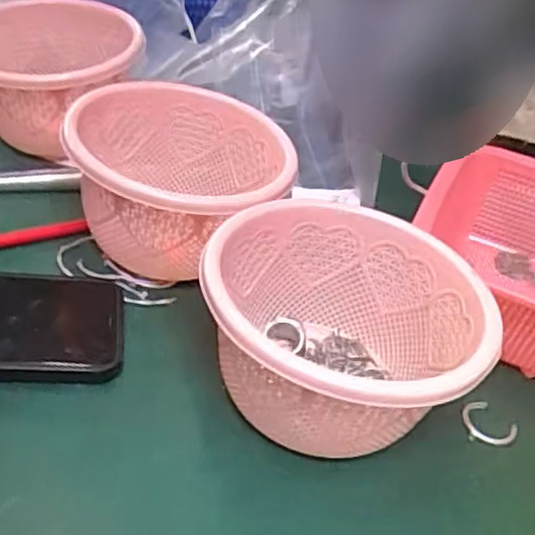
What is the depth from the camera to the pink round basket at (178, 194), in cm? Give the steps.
Edge pixels: (67, 158), (298, 158)
Real size parallel to the image plane ≈ 15.4 cm
Size in the image = 298 - 67 = 231 px
Focal length ≈ 660 px
Distance from the camera = focal length · real size / size in the image = 660 · 15.4 / 231 = 44.0 cm
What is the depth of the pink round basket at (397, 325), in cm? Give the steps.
Edge pixels: (217, 331), (503, 331)
Real size parallel to the image plane ≈ 15.5 cm
Size in the image = 503 - 217 = 286 px
Distance from the camera = focal length · real size / size in the image = 660 · 15.5 / 286 = 35.8 cm
